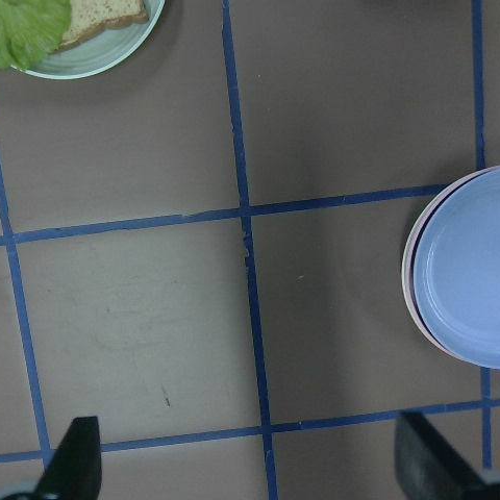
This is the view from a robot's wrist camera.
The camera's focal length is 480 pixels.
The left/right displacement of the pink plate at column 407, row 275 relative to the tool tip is eighteen centimetres right.
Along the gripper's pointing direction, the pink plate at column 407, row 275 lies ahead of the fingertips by thirty-two centimetres.
